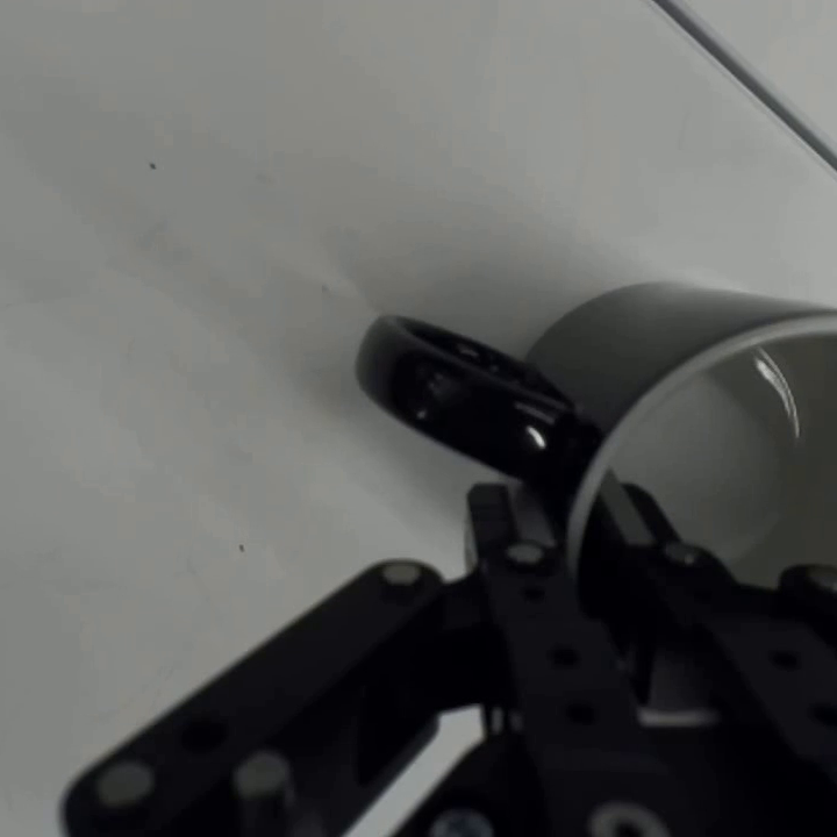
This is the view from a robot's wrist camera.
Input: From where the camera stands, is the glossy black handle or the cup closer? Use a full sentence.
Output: In the depth comparison of the glossy black handle and the cup, the closer one is the glossy black handle.
